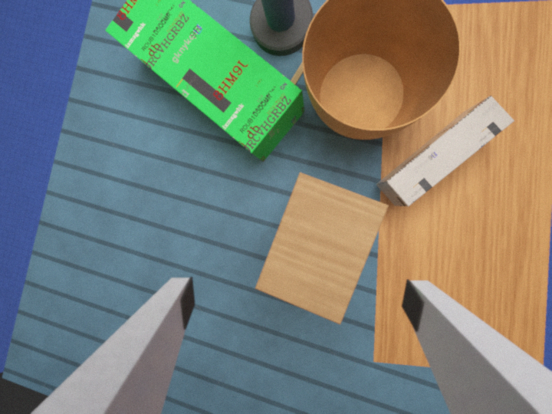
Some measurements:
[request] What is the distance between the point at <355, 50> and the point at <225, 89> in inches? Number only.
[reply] 7.7
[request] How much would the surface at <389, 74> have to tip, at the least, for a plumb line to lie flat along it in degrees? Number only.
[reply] 90
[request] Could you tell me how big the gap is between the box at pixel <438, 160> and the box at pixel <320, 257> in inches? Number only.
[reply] 1.7
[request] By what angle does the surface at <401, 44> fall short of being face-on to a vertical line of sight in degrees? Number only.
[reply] 77
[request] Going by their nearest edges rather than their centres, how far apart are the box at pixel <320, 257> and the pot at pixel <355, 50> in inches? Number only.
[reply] 2.7
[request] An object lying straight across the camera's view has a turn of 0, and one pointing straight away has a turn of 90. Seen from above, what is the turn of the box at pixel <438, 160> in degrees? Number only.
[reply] 40
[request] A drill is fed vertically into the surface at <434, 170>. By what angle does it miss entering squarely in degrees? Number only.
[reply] 0
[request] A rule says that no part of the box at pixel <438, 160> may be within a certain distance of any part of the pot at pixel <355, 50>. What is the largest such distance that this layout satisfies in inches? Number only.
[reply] 1.4
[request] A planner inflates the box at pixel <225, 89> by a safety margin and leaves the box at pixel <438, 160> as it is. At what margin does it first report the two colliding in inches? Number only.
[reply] 5.7
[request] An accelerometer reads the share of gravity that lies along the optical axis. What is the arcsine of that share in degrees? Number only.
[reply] 83
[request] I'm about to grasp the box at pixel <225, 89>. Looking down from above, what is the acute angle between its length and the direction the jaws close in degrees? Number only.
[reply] 39
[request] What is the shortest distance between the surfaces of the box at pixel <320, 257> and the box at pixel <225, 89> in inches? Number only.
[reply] 2.9
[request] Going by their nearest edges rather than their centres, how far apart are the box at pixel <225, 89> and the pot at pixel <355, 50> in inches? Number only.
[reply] 0.2
